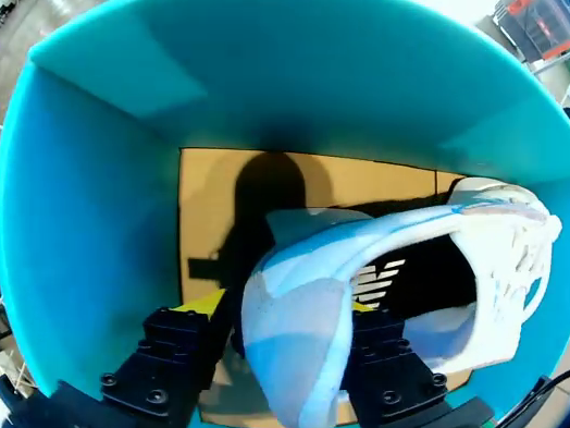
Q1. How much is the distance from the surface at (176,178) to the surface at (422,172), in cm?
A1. 19.6 cm

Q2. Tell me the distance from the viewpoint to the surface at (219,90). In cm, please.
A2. 7.1 cm

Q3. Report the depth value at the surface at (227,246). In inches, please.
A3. 6.3 in

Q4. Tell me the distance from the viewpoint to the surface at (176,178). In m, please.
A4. 0.153 m

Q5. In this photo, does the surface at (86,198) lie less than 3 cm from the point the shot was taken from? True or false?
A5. false

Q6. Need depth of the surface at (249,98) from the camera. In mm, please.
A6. 78 mm

